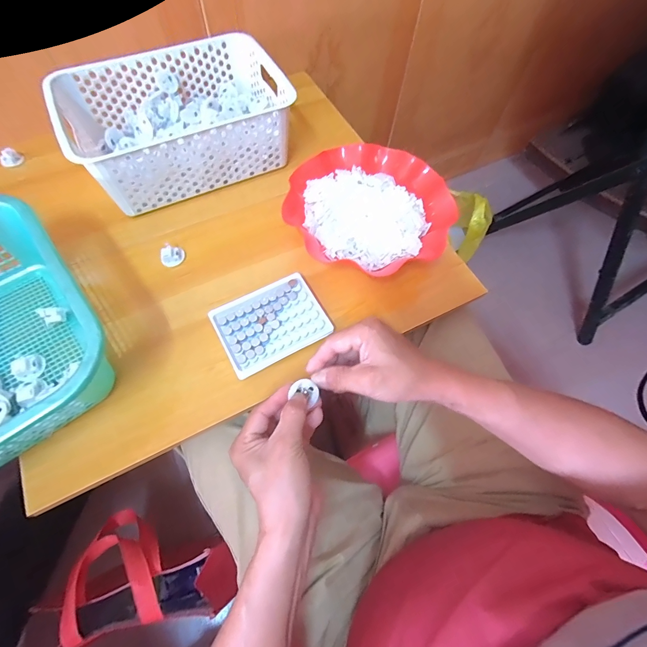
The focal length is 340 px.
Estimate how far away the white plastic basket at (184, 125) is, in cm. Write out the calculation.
Edges: (63, 156), (290, 81)
Real span ≈ 36.7 cm
Span in the image = √((290 - 63)² + (156 - 81)²) = 239 px
Depth = focal length × real span / span in the image = 340 × 36.7 / 239 = 52.2 cm
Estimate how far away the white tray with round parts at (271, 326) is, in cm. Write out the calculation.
Edges: (222, 345), (317, 299)
Real span ≈ 13.4 cm
Span in the image = √((317 - 222)² + (345 - 299)²) = 106 px
Depth = focal length × real span / span in the image = 340 × 13.4 / 106 = 43.0 cm
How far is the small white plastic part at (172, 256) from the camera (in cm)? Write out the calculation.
Edges: (159, 256), (185, 256)
Real span ≈ 3.7 cm
Span in the image = 185 - 159 = 26 px
Depth = focal length × real span / span in the image = 340 × 3.7 / 26 = 48.4 cm
